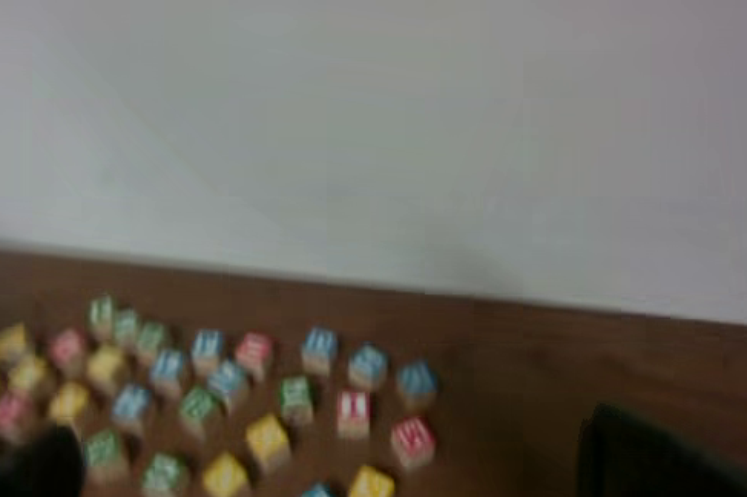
Prompt: How far are you from the yellow cube at pixel (x=267, y=437)? Measure from the fingertips. A rough figure will do.
Response: I'd put it at 39 cm.

